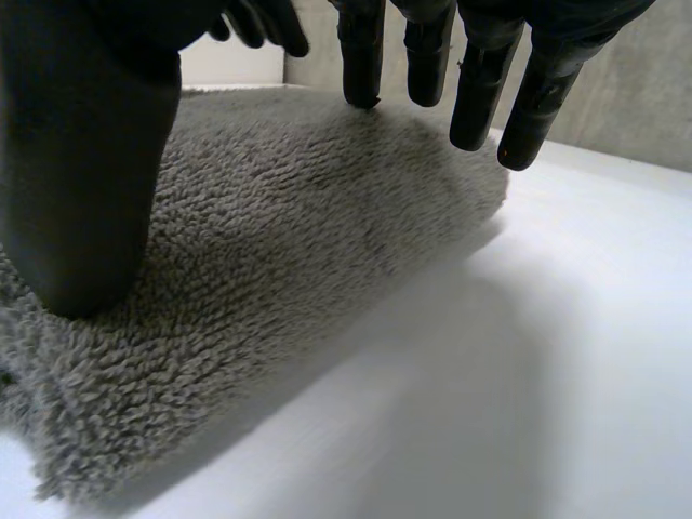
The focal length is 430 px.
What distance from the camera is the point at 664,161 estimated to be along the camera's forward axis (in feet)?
1.648

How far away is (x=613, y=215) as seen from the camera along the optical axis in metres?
0.354

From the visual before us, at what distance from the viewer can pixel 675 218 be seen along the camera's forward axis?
35.8 centimetres

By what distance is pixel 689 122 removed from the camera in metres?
0.479

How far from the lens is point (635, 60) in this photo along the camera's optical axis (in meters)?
0.494

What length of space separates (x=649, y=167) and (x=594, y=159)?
0.205 ft

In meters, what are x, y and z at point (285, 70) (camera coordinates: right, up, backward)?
(-0.114, 0.378, -0.866)

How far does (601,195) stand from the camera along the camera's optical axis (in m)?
0.395

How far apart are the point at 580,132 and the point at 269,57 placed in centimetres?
57.3

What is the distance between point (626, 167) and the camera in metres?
0.488

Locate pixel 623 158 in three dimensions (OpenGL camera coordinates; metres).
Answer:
(0.351, 0.122, -0.527)

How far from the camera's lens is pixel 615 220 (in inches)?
13.58

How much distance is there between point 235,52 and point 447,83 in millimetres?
386

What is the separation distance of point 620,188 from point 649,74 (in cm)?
18.3

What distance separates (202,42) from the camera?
71.2 cm

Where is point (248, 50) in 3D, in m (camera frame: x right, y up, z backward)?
(-0.174, 0.381, -0.785)
